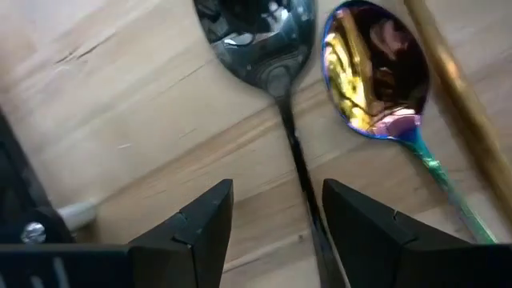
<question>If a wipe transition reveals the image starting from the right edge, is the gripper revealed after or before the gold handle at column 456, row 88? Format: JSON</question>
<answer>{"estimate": "after"}</answer>
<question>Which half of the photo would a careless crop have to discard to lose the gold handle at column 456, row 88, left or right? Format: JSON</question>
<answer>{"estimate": "right"}</answer>
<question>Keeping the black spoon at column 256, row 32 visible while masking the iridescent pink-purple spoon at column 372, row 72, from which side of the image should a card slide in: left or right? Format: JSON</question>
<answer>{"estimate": "right"}</answer>
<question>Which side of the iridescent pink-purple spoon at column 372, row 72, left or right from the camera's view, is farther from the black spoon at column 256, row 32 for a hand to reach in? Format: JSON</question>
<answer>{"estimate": "right"}</answer>
